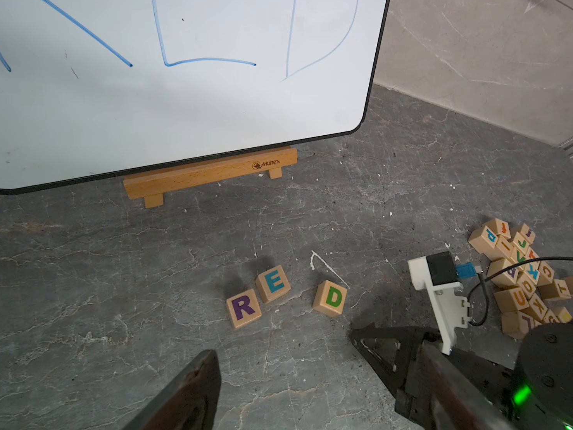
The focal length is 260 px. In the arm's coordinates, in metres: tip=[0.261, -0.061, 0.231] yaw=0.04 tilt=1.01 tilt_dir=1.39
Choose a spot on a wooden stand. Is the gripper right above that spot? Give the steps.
Wooden stand: pixel (146, 185)
Going straight down, the gripper lands at: (250, 368)
Offset right in the picture ~ -0.128 m
Offset up in the picture ~ 0.152 m
Picture right, in the arm's axes = (cos(yaw), sin(yaw)) = (cos(0.04), sin(0.04)) = (0.999, 0.040)
Picture up, in the arm's axes = (-sin(yaw), cos(yaw)) = (-0.040, 0.999)
Move = offset right * picture right + offset up * picture up = -0.128 * (0.999, 0.040) + 0.152 * (-0.040, 0.999) = (-0.134, 0.147) m
Target = tip + move = (0.261, -0.061) + (-0.134, 0.147) = (0.127, 0.086) m
Distance to move = sqrt((-0.134)**2 + 0.147**2) = 0.199 m
Lined up (within 0.02 m)? 0.199 >= 0.02, so no
